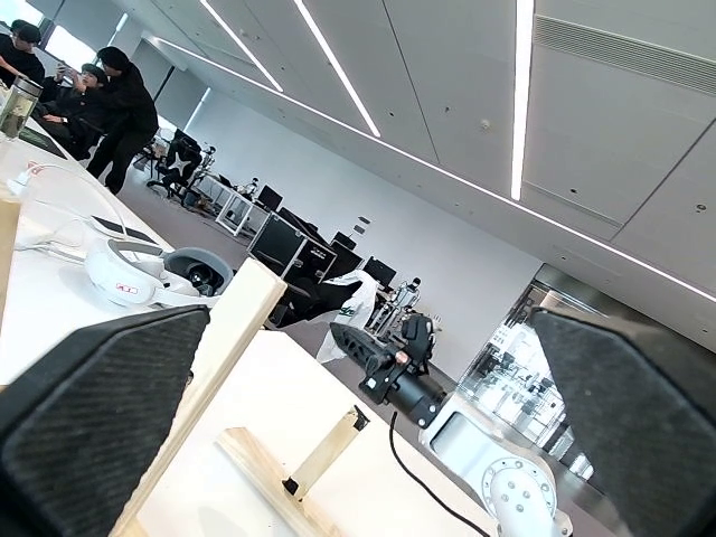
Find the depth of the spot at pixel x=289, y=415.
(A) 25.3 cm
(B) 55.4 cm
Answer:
B
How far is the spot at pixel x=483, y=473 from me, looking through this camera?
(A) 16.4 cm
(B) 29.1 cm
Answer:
B
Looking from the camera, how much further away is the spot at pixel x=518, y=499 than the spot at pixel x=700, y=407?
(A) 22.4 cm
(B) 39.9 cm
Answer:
A
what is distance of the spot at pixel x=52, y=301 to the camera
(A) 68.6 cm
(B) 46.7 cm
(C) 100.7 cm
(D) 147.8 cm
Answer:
B
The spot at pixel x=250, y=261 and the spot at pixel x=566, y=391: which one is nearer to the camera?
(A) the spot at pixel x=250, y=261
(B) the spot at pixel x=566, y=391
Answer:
B
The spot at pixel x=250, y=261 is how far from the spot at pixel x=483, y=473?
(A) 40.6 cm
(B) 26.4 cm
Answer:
B
